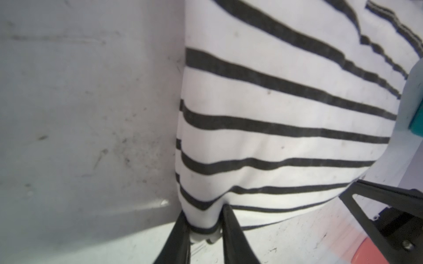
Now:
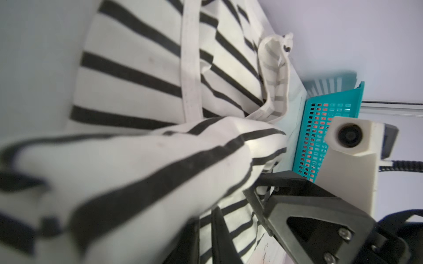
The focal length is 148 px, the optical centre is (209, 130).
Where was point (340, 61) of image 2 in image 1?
out of view
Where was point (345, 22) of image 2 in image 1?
out of view
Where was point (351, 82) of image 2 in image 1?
out of view
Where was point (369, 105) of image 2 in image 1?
out of view
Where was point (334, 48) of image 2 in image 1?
out of view
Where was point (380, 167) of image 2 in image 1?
out of view
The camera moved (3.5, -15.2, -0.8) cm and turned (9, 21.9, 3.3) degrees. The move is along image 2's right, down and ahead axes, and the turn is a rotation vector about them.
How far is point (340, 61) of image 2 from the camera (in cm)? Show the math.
Same point in image 1: out of view, so can't triangulate
Depth ≈ 27.3 cm
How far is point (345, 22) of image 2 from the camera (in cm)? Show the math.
Same point in image 1: out of view, so can't triangulate
Depth ≈ 18.0 cm
